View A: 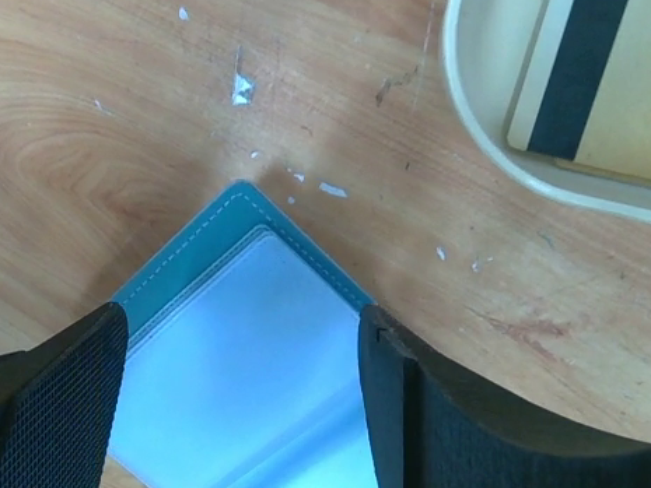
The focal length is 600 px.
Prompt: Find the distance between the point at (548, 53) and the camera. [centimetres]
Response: 16.4 centimetres

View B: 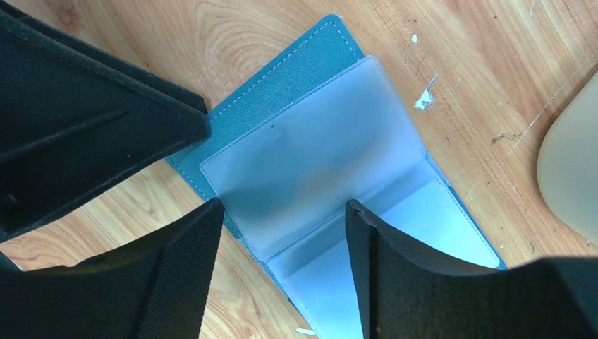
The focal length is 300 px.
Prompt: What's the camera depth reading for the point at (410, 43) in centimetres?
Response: 14.1 centimetres

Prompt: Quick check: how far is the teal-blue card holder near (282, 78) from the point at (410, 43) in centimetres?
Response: 6.2 centimetres

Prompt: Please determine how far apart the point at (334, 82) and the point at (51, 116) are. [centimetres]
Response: 10.7 centimetres

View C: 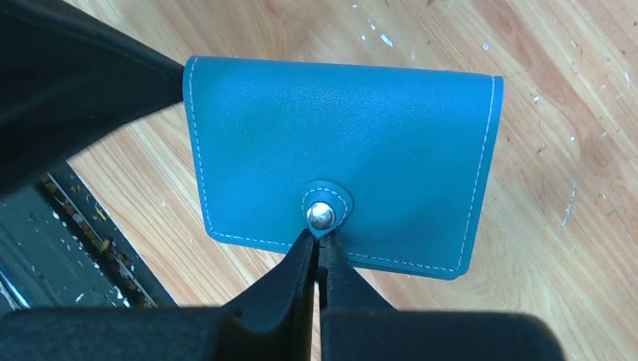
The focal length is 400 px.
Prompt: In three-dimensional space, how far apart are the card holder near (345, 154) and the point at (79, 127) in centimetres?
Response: 8.4 centimetres

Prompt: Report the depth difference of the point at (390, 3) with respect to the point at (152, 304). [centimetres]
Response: -5.6 centimetres

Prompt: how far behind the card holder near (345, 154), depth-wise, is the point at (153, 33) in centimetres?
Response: 12.1 centimetres

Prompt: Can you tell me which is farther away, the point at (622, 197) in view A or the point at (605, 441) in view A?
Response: The point at (622, 197) in view A

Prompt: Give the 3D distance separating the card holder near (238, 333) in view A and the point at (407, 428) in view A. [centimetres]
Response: 8.5 centimetres

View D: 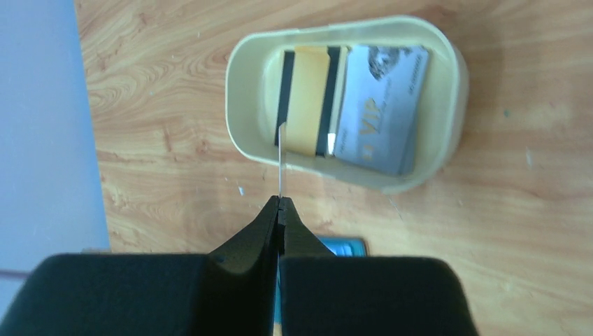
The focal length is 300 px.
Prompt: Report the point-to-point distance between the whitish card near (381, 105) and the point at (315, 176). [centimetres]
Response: 9.1 centimetres

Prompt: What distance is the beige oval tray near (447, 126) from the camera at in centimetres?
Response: 17.2 centimetres

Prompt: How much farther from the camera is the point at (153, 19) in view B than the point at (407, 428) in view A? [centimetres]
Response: 4.2 centimetres

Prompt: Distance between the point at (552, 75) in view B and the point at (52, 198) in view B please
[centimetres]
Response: 21.5 centimetres

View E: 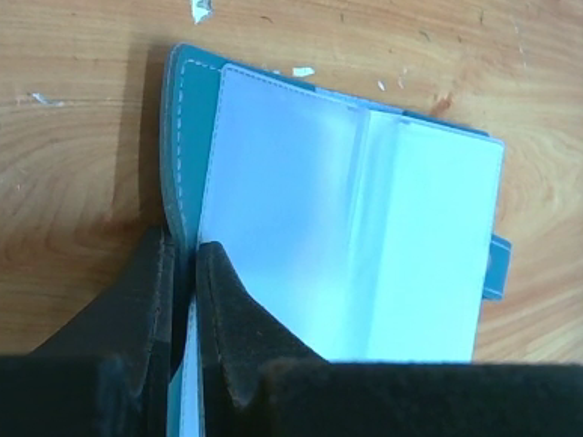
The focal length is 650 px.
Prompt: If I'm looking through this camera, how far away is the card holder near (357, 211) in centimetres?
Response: 19.3 centimetres

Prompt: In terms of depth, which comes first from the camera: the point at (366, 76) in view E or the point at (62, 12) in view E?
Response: The point at (62, 12) in view E

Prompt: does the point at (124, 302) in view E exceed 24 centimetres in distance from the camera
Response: No

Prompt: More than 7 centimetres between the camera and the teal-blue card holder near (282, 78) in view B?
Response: Yes

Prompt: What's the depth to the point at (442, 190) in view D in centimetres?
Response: 20.6 centimetres

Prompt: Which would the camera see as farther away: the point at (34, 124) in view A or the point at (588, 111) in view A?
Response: The point at (34, 124) in view A

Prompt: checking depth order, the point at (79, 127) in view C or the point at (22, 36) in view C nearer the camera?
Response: The point at (22, 36) in view C

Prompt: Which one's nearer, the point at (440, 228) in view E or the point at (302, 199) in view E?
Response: The point at (302, 199) in view E

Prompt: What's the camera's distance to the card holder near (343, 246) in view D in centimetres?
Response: 25.8 centimetres

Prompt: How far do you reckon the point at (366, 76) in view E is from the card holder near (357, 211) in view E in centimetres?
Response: 4.3 centimetres

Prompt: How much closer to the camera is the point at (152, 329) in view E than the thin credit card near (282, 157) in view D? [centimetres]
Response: 17.7 centimetres

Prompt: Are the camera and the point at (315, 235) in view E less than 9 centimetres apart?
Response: No

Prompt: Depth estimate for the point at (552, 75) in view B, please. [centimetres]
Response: 14.4 centimetres

